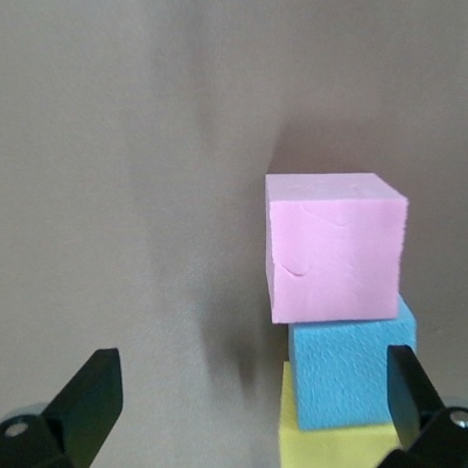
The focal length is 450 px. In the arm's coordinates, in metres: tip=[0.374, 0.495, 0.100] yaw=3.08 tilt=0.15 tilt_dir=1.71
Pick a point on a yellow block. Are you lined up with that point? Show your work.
Yellow block: at (349, 447)
Where the gripper would land: (258, 247)
Error right in the picture ~ 0.041 m
Error up in the picture ~ -0.066 m
Picture right, in the arm's axes = (cos(yaw), sin(yaw)) = (cos(3.08), sin(3.08)) = (-0.998, 0.062)
Picture up, in the arm's axes = (-sin(yaw), cos(yaw)) = (-0.062, -0.998)
Move = error right * picture right + error up * picture up = 0.041 * (-0.998, 0.062) + (-0.066) * (-0.062, -0.998) = (-0.037, 0.068) m
Target = tip + move = (0.374, 0.495) + (-0.037, 0.068) = (0.337, 0.563) m
Length of the move = sqrt((-0.037)**2 + 0.068**2) = 0.077 m
Lined up (within 0.02 m)? 0.077 >= 0.02, so no
